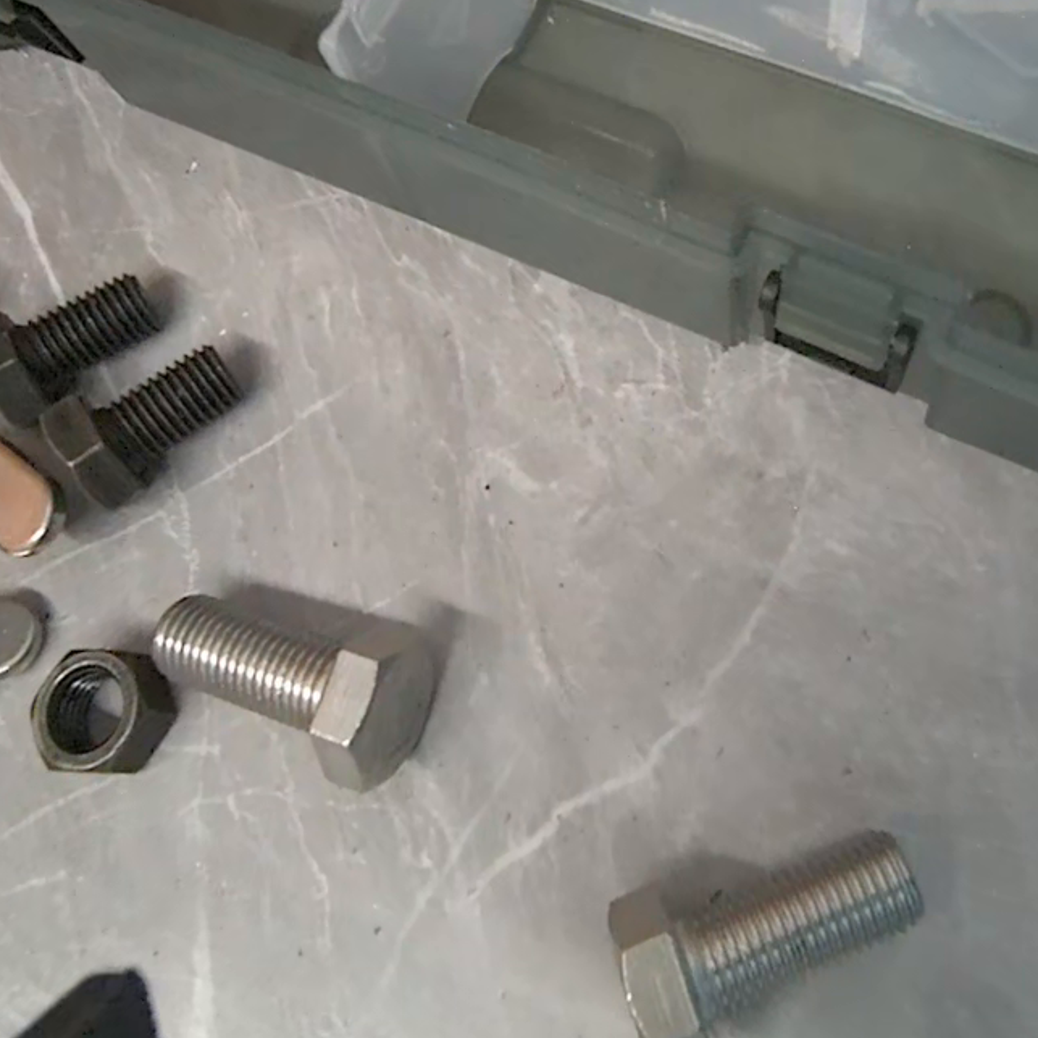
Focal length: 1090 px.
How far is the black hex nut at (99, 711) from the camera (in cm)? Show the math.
True size ≈ 2.6 cm
Edges: (31, 711), (176, 711)
Size in the image = 176 - 31 = 145 px
Distance = focal length * true size / size in the image = 1090 * 2.6 / 145 = 19.5 cm
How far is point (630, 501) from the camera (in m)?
0.215
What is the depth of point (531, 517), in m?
0.216
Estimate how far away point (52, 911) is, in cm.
20.0
